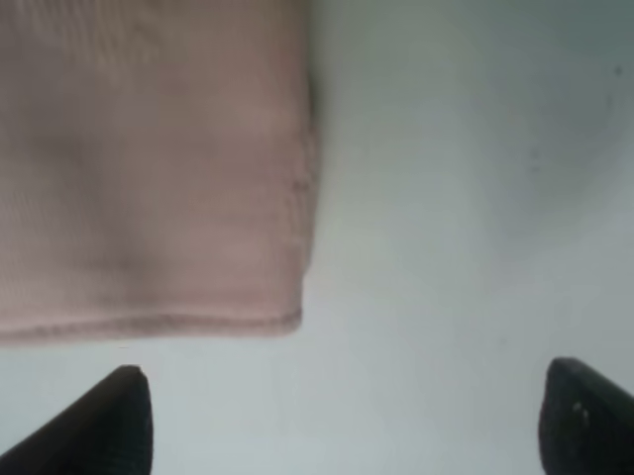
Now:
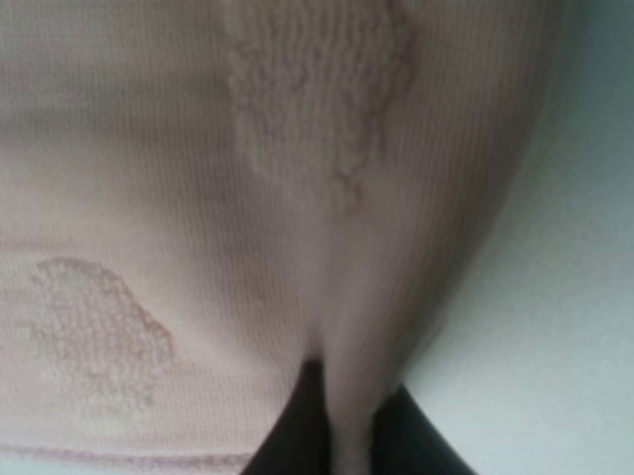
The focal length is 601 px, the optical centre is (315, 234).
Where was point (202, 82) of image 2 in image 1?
out of view
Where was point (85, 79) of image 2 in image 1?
out of view
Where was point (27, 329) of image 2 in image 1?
out of view
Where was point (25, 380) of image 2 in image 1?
out of view
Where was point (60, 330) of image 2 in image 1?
out of view
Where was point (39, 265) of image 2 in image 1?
out of view
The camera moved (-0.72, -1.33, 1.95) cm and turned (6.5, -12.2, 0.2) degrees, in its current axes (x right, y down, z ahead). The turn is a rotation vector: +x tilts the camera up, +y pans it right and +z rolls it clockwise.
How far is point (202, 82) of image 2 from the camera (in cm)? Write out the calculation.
Match in image 1: out of view, so can't triangulate
Depth ≈ 9.0 cm
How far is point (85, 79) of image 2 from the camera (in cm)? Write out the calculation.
Match in image 1: out of view, so can't triangulate
Depth ≈ 9.1 cm
